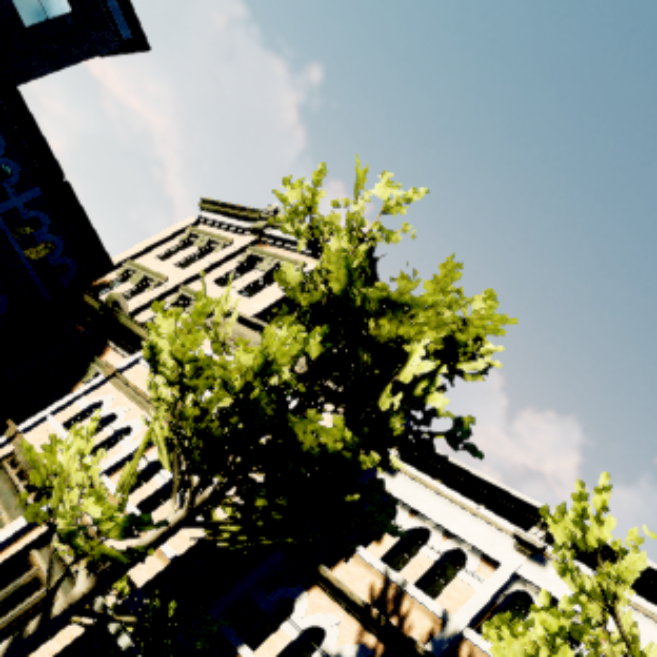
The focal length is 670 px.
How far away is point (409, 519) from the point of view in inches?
539

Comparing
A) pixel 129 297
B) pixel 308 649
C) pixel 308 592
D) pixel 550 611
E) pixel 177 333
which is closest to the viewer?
pixel 550 611

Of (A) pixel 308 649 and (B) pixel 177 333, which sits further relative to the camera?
(A) pixel 308 649

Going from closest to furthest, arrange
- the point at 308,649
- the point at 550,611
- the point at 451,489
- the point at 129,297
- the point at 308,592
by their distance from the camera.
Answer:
the point at 550,611 → the point at 308,649 → the point at 308,592 → the point at 451,489 → the point at 129,297

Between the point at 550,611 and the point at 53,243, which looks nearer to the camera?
the point at 550,611

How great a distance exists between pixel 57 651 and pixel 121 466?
4.62m

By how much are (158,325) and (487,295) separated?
4794mm

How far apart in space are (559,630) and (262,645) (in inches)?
304

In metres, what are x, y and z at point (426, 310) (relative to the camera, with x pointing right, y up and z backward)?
(1.48, 0.25, -9.86)

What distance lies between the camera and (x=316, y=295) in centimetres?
1129

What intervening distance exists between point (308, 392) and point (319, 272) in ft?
6.95

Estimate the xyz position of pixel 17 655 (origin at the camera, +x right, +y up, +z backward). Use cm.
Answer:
(-397, -425, -893)

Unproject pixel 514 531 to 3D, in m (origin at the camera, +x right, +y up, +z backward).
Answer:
(3.50, -3.79, -12.19)

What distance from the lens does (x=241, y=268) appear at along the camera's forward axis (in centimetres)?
2529

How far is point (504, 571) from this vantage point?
463 inches

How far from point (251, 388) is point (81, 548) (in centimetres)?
284

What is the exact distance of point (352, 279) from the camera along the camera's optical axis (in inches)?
396

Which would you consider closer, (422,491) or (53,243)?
(422,491)

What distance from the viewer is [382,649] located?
11.5 metres

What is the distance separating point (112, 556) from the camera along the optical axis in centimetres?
855

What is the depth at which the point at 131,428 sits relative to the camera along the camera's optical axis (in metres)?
17.0

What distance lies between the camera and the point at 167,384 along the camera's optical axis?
9306 mm

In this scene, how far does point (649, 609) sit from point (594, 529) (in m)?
5.22
